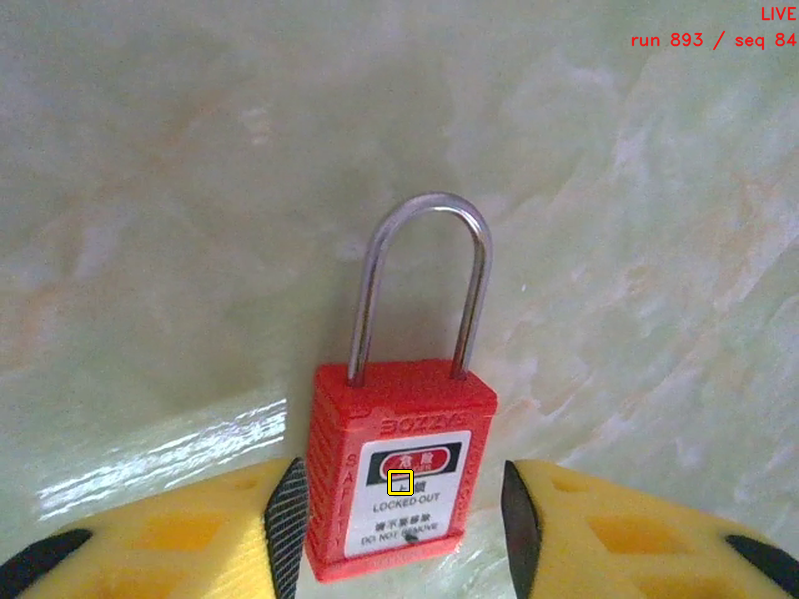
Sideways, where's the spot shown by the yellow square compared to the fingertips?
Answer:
0.1 centimeters to the left
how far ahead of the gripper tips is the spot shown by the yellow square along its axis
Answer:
0.6 centimeters
